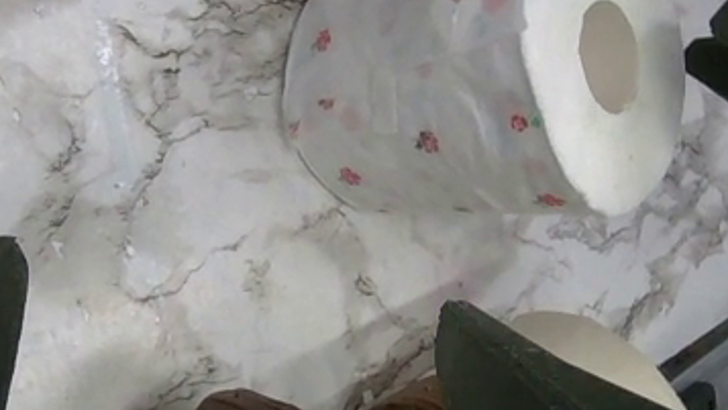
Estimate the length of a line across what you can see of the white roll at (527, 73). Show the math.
Real span ≈ 15.2 cm
Edge pixels: (298, 147), (677, 26)
Apparent span = √((677 - 298)² + (147 - 26)²) = 398 px
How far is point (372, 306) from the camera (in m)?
0.364
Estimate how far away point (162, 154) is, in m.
0.298
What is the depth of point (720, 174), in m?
0.589
